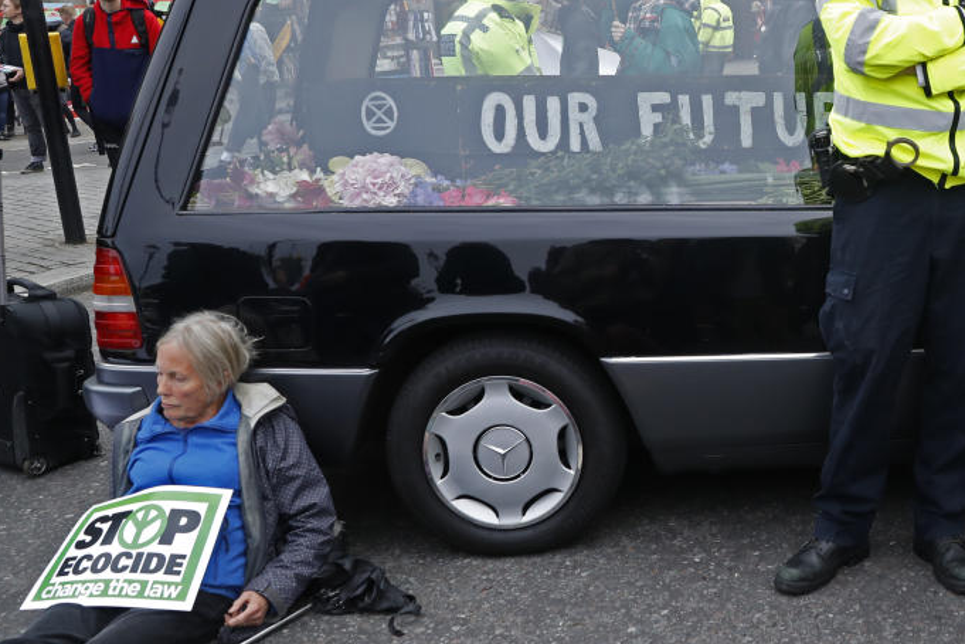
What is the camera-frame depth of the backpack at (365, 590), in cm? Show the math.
Opposite edges: (317, 582), (421, 612)
Actual span across the line of sight ≈ 28.6 cm
Apparent span = √((421 − 317)² + (612 − 582)²) = 108 px
Focal length ≈ 1310 px
Depth = focal length × actual span / apparent span = 1310 × 28.6 / 108 = 346.9 cm
